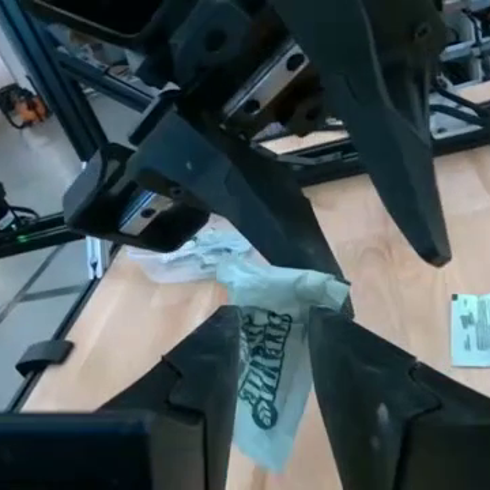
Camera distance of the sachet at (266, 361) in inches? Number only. 4.5
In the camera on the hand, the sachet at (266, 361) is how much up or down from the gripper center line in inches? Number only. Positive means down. 0.5
